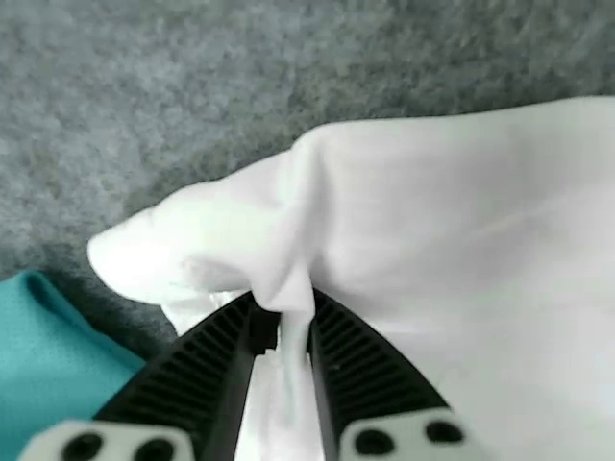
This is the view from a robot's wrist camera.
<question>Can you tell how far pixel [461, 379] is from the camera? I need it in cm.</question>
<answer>Roughly 14.3 cm.</answer>
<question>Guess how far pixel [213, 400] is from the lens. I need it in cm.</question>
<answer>Roughly 9.0 cm.</answer>
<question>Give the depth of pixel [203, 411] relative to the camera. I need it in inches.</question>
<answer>Roughly 3.4 in.</answer>
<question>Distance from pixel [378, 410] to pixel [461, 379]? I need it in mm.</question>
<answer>Roughly 71 mm.</answer>
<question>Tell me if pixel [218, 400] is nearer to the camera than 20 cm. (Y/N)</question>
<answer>Y.</answer>
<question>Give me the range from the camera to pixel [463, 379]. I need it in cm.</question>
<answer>Roughly 14.3 cm.</answer>
